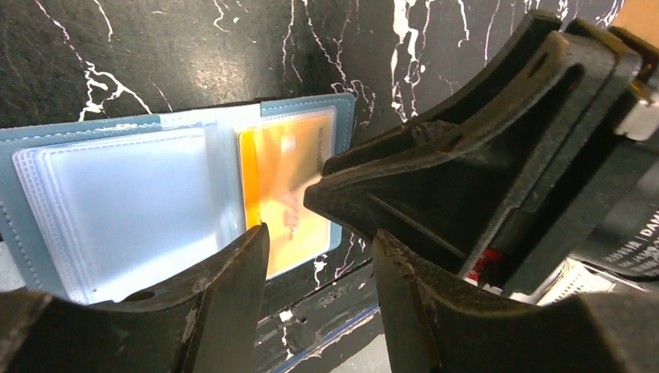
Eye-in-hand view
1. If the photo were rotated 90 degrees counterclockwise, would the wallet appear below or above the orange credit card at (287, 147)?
Below
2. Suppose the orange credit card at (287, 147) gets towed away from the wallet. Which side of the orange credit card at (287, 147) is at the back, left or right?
Left
